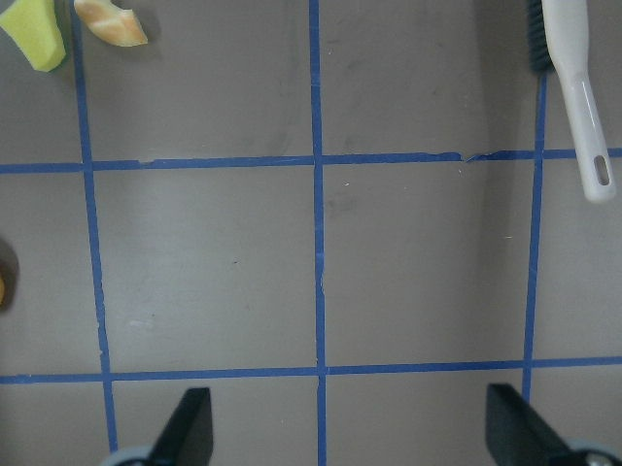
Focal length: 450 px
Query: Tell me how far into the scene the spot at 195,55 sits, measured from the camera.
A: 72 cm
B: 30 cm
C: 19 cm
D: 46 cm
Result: D: 46 cm
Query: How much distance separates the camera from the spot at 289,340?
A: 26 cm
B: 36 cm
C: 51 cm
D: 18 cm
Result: C: 51 cm
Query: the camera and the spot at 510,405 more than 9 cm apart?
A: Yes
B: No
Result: A: Yes
